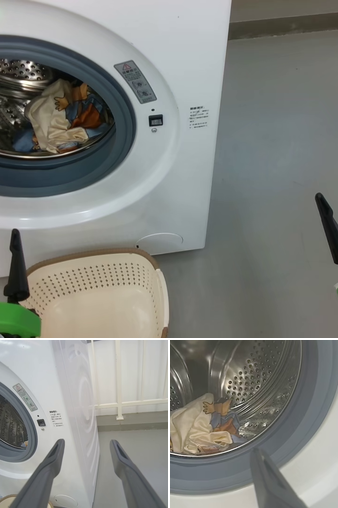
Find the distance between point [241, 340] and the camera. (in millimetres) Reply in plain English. Point [241, 340] sits about 537 mm away.
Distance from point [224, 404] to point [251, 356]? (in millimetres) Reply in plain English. 151 mm or so.
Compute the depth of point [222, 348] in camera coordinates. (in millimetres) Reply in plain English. Roughly 538 mm.
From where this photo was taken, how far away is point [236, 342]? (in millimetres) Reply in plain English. Roughly 537 mm from the viewpoint.
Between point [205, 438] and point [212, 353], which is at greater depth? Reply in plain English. The more distant is point [212, 353].
